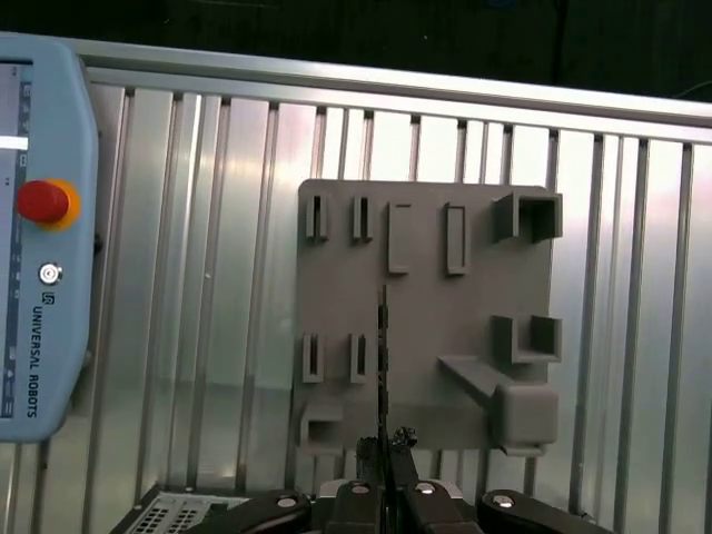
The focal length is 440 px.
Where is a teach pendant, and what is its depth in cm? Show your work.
Position in the image: (35, 244)
Edge pixels: (48, 41), (48, 437)
Apparent size = 437 - 41 = 396 px
Real size ≈ 28.6 cm
Depth = focal length * real size / apparent size = 440 * 28.6 / 396 = 31.8 cm
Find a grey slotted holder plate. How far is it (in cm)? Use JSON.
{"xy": [445, 323], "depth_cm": 35.7}
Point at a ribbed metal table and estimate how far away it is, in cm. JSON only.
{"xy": [223, 278], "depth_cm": 35.8}
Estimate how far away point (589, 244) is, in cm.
37.1
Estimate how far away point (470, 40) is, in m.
1.174
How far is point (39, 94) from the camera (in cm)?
31.5
